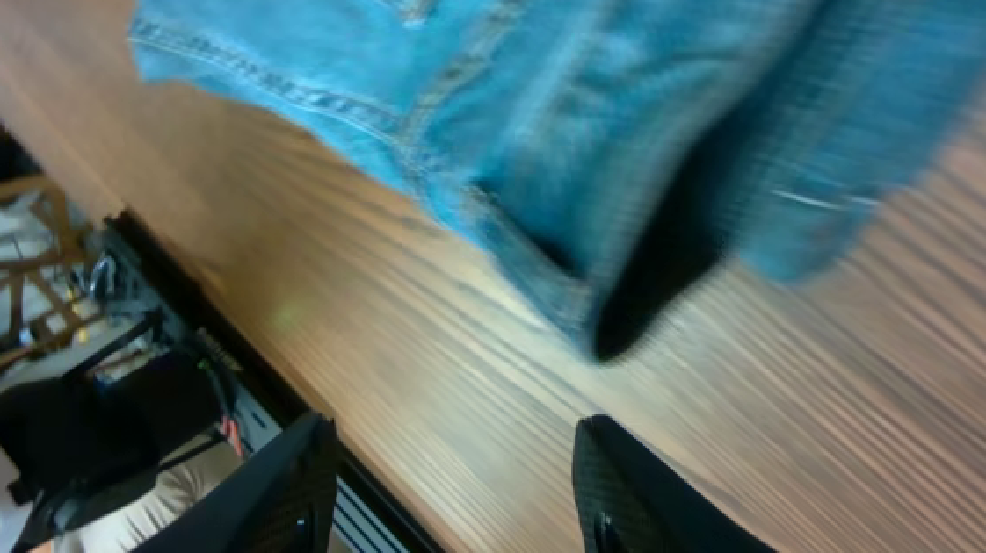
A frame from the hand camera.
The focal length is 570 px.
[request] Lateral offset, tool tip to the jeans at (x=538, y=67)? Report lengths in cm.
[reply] right 3.1 cm
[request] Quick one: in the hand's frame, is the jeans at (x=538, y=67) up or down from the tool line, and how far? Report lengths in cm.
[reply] up 3.9 cm
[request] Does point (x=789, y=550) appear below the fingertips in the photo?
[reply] yes
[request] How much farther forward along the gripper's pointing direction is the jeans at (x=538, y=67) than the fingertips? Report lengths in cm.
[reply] 15.0 cm
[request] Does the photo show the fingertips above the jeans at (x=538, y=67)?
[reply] no
